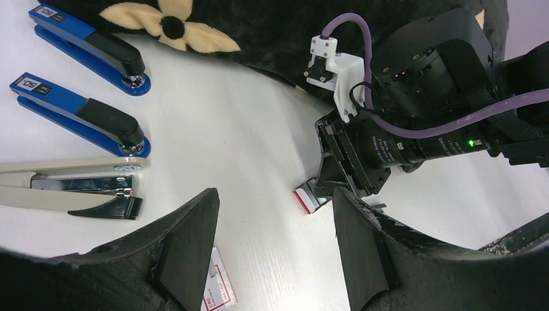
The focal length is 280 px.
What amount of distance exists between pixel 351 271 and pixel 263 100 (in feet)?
1.151

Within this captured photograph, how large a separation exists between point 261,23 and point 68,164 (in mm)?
277

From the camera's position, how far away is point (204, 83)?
40.9 centimetres

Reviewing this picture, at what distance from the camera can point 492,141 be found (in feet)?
0.680

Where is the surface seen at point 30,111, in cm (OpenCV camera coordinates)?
(-28.8, -5.2, 32.0)

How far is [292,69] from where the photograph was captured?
1.357 feet

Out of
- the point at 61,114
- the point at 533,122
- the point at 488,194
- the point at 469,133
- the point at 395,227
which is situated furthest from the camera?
the point at 488,194

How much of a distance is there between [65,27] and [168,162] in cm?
19.6

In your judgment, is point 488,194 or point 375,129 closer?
point 375,129

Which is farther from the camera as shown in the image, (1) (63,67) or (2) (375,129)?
(1) (63,67)

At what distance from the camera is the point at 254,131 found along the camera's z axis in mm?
408

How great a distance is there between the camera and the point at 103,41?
1.063 feet

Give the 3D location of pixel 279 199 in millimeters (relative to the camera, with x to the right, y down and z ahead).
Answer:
(1, 60, 383)

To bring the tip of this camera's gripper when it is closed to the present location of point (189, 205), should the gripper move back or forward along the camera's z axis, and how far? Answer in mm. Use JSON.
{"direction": "back", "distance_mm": 40}

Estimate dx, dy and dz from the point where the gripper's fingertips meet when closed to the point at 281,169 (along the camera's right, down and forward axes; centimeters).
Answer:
(0.6, 0.0, 25.1)

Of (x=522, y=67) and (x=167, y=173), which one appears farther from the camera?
(x=167, y=173)

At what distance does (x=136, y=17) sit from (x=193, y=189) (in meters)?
0.224

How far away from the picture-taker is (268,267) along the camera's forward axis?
348 mm

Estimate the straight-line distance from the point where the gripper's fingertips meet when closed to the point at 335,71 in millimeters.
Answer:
164

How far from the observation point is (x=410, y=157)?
257mm

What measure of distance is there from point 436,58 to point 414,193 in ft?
1.094

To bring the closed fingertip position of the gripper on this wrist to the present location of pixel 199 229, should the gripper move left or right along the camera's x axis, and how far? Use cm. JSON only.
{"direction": "left", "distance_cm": 2.9}

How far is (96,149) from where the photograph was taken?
32.9 centimetres

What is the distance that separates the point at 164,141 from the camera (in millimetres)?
360

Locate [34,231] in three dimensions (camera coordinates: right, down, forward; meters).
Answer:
(-0.250, 0.077, 0.283)

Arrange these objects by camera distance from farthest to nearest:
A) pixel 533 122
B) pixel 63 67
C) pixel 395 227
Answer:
pixel 63 67 → pixel 533 122 → pixel 395 227

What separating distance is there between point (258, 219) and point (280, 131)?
135 mm
